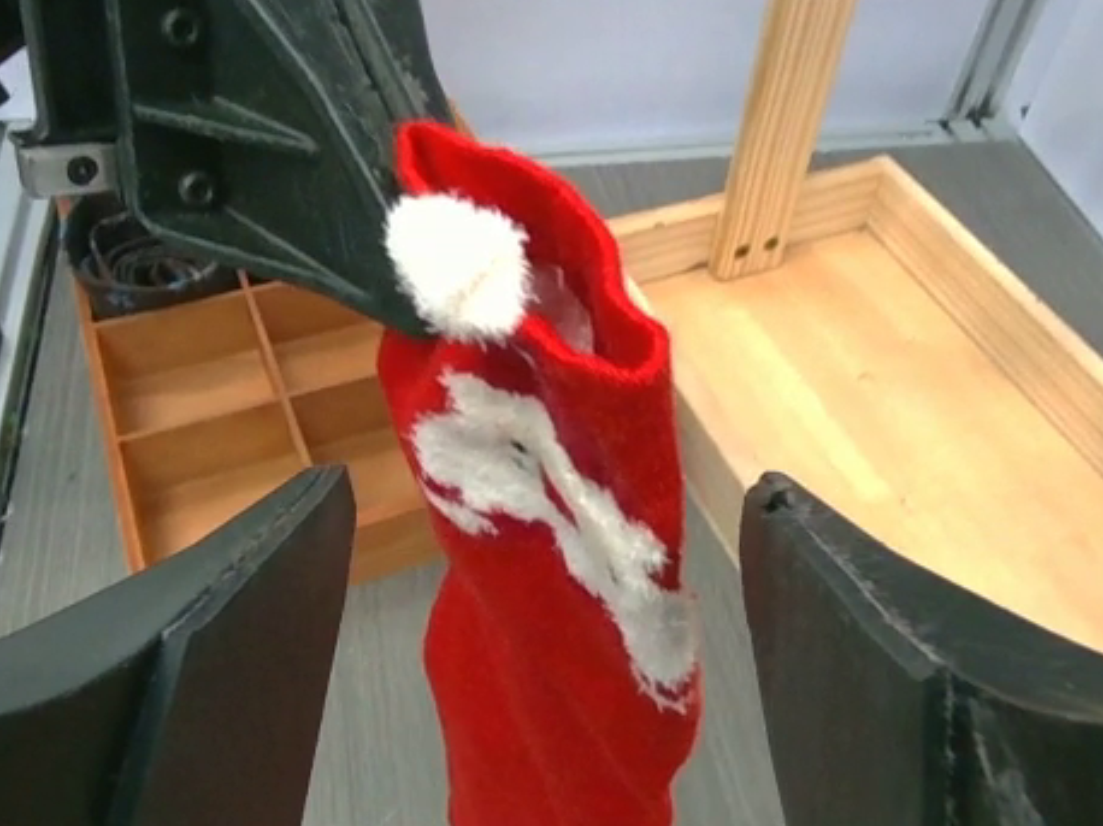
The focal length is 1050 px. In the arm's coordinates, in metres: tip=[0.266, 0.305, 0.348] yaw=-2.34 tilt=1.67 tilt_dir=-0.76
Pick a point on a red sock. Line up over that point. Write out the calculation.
Red sock: at (531, 403)
Where the gripper would land: (537, 492)
Gap right in the picture ≈ -0.003 m
Gap up in the picture ≈ 0.000 m
Picture right, in the arm's axes = (cos(yaw), sin(yaw)) = (cos(-2.34), sin(-2.34)) = (-0.696, -0.718)
Picture up, in the arm's axes = (-sin(yaw), cos(yaw)) = (0.718, -0.696)
Move = gap right × picture right + gap up × picture up = -0.003 × (-0.696, -0.718) + 0.000 × (0.718, -0.696) = (0.002, 0.002) m
Goal = tip + move = (0.266, 0.305) + (0.002, 0.002) = (0.268, 0.307) m
Distance to move = √(0.002² + 0.002²) = 0.003 m
Lined up already (within 0.02 m)? 0.003 < 0.02, so yes
